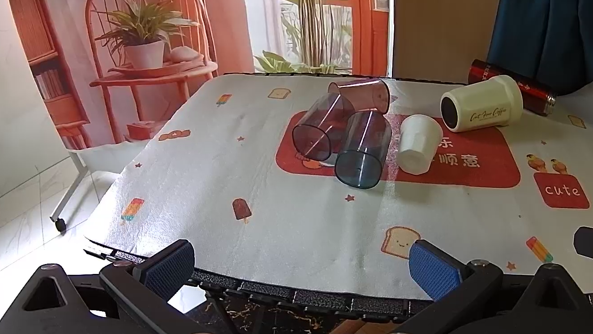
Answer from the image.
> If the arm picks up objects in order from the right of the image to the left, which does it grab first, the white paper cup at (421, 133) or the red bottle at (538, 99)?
the red bottle
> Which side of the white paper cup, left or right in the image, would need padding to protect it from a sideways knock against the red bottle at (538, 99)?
right
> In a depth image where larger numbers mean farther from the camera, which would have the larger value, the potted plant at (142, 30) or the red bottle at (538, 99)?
the potted plant
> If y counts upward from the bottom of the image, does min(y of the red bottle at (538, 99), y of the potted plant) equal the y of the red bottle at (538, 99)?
yes
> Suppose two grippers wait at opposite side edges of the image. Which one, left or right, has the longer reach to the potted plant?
right
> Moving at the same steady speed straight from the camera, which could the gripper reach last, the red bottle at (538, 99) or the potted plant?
the potted plant
